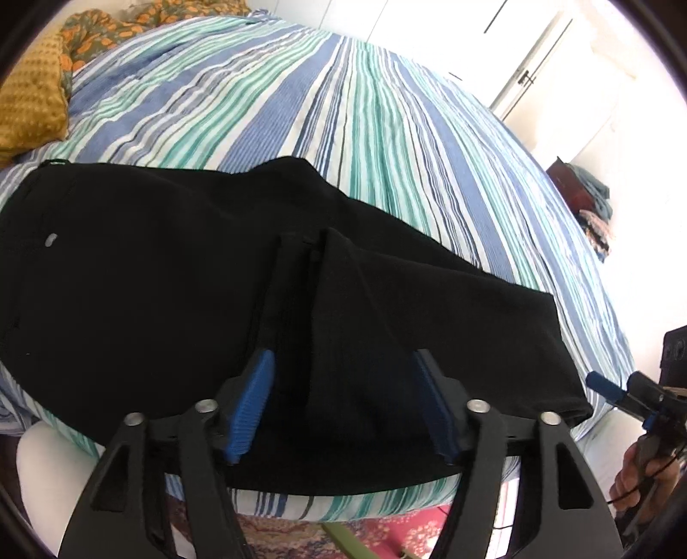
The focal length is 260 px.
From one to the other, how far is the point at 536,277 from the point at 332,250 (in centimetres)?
34.0

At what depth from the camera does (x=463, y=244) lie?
0.941ft

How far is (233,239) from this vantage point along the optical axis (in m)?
0.173

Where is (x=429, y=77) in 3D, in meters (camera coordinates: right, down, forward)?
(0.419, -0.978, 0.916)

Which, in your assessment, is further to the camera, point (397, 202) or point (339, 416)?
point (397, 202)

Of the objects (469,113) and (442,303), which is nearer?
(442,303)

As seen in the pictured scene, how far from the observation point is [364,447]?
0.406 ft

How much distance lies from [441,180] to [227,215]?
1.023ft

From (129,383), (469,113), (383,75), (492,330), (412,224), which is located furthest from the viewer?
(469,113)

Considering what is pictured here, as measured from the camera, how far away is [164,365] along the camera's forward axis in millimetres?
115

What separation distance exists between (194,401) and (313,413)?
6.3 centimetres

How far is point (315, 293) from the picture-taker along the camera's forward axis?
16.2 centimetres

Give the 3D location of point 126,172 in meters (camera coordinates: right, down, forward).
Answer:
(-0.193, -0.101, 0.164)

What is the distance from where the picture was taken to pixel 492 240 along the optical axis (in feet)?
1.049

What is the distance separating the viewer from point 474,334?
19.3 centimetres

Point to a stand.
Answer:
(593,207)

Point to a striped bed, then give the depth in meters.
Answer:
(344,108), 0.373 meters

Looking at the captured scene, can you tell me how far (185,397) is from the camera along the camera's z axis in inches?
4.40

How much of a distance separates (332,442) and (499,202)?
1.522 ft
